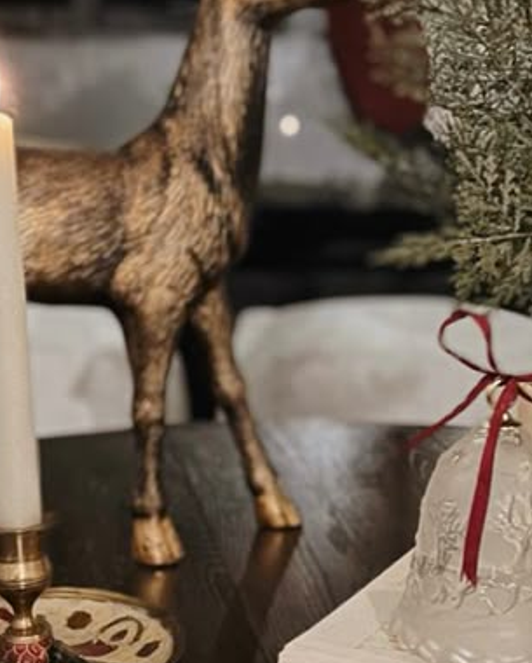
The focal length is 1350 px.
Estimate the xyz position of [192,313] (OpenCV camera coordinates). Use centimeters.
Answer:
(-6, -1, 106)

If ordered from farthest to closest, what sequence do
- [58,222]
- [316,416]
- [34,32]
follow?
[34,32]
[316,416]
[58,222]

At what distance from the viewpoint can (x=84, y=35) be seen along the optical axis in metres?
3.26

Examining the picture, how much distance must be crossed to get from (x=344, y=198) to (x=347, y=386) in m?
1.23

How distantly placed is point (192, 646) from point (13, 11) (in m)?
2.67

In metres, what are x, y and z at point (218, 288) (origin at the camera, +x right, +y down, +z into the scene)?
(-0.04, -0.03, 1.08)

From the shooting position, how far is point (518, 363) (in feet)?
4.67

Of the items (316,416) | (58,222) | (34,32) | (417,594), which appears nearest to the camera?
(417,594)

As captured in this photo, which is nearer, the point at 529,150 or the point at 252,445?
the point at 529,150

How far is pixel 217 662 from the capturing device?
81 centimetres

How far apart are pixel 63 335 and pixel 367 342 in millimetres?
480

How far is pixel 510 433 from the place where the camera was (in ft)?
2.40

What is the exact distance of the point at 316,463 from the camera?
130cm

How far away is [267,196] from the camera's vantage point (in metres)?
3.30

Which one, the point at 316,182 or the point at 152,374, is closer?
the point at 152,374

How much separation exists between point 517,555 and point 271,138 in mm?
2667

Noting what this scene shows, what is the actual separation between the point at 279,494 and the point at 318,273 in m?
2.27

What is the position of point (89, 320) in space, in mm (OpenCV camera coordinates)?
(-277, -17, 2134)

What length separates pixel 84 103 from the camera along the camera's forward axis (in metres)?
3.28

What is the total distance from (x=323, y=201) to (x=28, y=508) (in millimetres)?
2644

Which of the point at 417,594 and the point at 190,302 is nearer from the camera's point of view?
the point at 417,594

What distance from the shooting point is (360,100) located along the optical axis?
10.4ft

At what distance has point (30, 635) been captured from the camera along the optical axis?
0.74m
